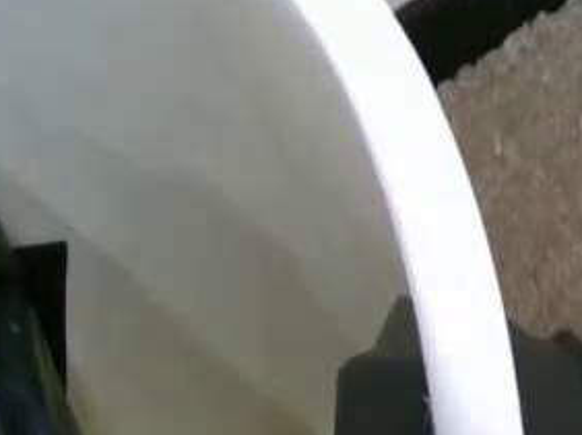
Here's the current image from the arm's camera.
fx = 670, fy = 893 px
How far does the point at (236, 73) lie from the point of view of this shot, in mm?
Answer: 163 mm.
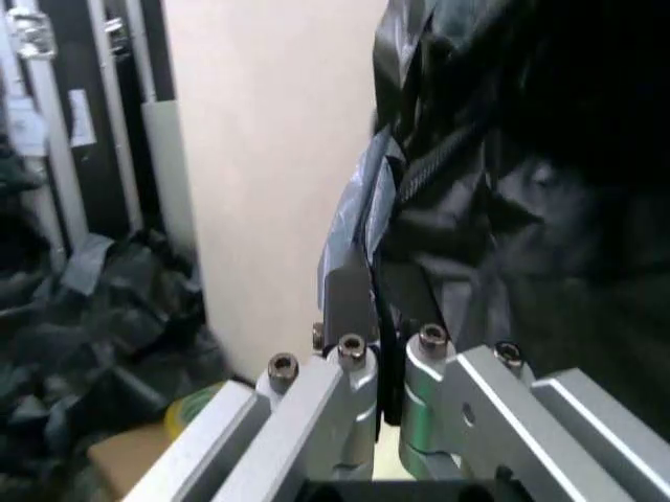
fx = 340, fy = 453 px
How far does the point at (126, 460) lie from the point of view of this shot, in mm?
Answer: 573 mm.
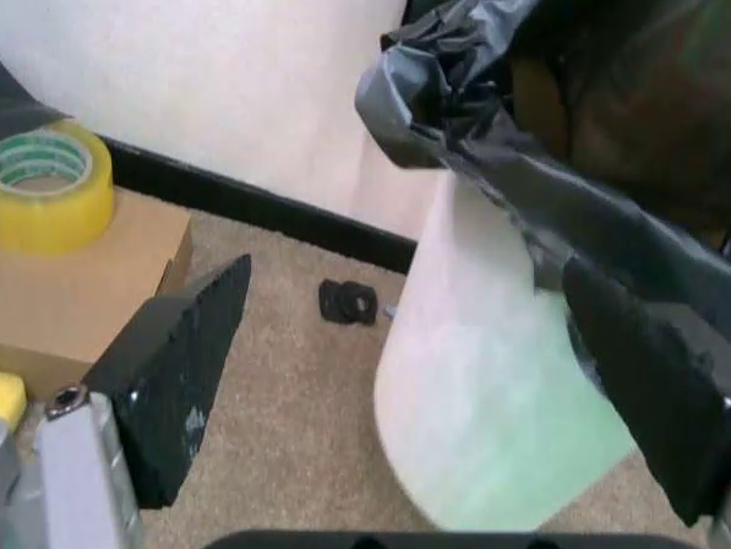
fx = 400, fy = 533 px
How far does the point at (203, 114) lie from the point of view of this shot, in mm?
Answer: 521 mm.
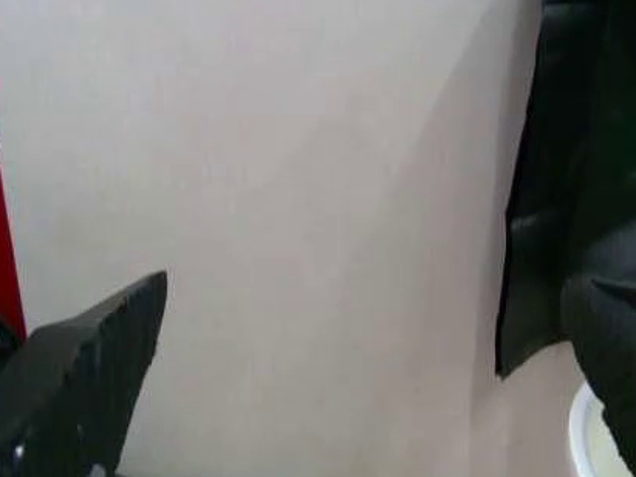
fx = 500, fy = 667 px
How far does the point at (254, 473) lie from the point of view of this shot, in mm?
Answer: 565 mm.
